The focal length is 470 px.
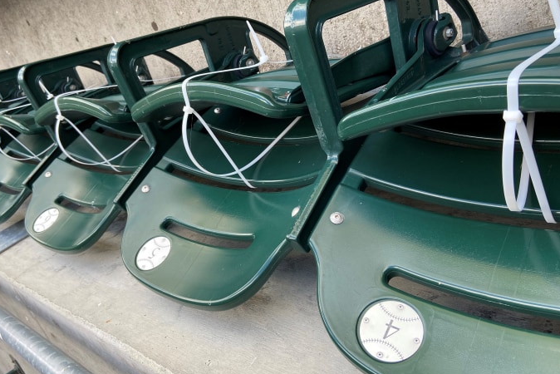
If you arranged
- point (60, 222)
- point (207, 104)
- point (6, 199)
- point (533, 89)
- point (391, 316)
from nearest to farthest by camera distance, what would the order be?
1. point (533, 89)
2. point (391, 316)
3. point (207, 104)
4. point (60, 222)
5. point (6, 199)

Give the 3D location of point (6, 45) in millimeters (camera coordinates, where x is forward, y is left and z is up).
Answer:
(3832, 2269, 1174)

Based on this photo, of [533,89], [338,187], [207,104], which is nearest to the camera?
[533,89]

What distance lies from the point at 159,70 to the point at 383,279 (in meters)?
2.27

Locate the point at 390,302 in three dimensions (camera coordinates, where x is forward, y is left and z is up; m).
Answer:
(0.77, -0.18, -0.19)

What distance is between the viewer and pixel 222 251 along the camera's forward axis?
1084mm

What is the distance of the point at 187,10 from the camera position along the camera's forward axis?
2.33 m

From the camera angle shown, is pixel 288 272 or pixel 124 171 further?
pixel 124 171

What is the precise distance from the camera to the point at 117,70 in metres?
1.30

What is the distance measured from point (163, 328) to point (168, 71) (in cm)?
188

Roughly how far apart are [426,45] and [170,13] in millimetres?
1716

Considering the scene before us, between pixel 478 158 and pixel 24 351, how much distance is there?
1434 mm

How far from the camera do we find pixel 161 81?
266 centimetres

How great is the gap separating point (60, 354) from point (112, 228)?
0.50 m

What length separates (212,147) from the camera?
4.61 feet

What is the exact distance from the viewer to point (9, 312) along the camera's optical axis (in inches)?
71.3

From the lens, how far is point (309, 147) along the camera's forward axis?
1.20 meters

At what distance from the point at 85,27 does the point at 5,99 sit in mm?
683

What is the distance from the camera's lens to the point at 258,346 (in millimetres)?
1020

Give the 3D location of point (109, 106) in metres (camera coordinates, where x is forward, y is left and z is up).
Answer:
(1.41, 0.52, 0.24)

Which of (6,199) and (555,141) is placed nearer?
(555,141)

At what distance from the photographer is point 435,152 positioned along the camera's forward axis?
3.04 ft
